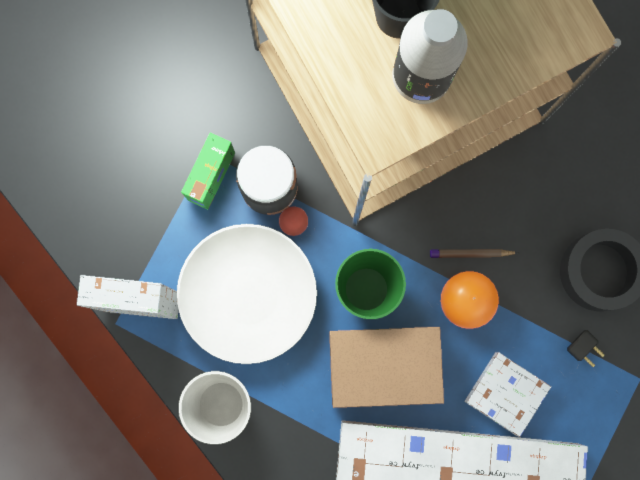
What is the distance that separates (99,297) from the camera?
4.169ft

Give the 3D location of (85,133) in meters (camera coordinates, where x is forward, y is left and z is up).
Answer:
(1.481, 0.326, 0.148)

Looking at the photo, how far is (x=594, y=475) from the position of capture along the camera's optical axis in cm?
143.2

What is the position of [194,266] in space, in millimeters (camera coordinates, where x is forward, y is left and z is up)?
(1428, 169, -36)

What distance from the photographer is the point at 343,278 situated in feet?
4.605

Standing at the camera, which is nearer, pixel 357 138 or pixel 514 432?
pixel 357 138

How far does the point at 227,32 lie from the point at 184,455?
116.1cm

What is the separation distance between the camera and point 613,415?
144.0 centimetres

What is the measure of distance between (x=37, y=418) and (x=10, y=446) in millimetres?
241

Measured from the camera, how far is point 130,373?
237.0cm

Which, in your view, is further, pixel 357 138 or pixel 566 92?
pixel 566 92

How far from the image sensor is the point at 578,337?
1.440m

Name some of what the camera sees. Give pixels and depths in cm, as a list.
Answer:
- box (507, 394): 141.4 cm
- ball (293, 221): 142.8 cm

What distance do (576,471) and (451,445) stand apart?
0.165 meters

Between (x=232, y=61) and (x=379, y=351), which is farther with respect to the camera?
(x=232, y=61)

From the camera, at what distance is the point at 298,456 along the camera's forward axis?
4.701 feet

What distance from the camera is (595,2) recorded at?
4.934 feet

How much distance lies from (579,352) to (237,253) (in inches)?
18.95
